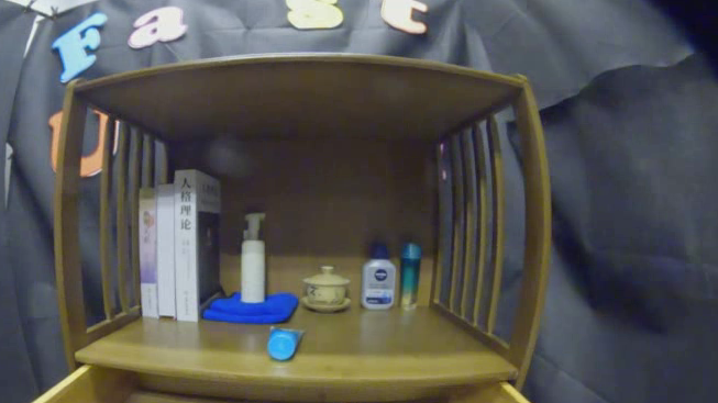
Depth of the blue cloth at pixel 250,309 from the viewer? 525mm
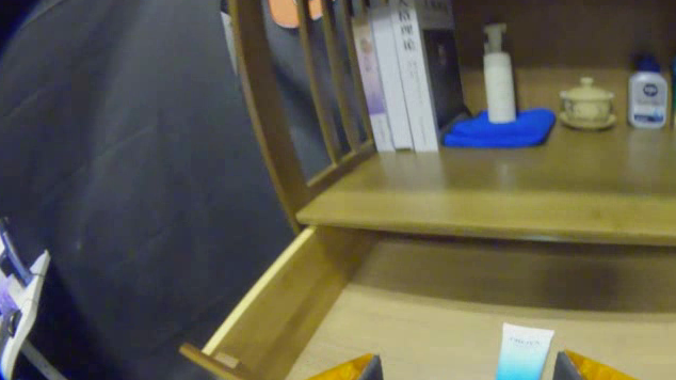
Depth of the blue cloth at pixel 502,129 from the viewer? 413mm
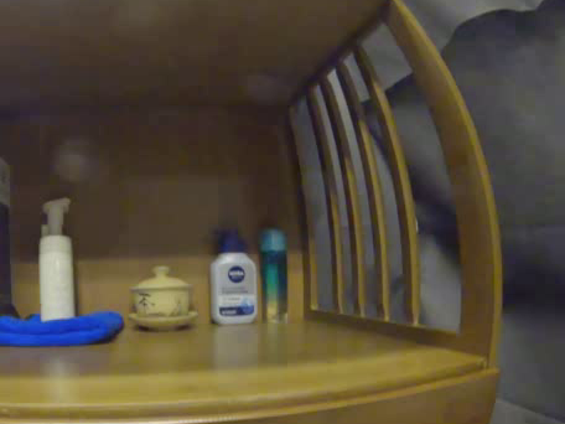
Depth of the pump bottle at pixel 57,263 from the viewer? 431mm
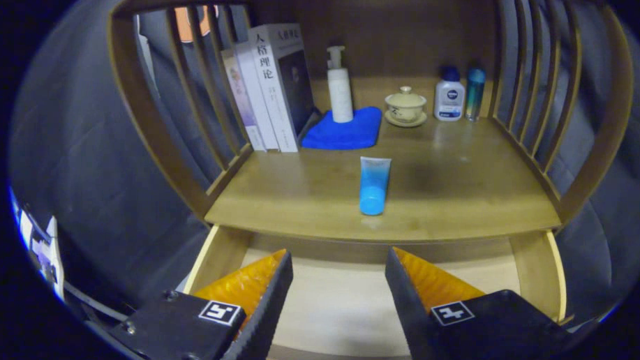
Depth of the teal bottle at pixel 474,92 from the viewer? 360mm
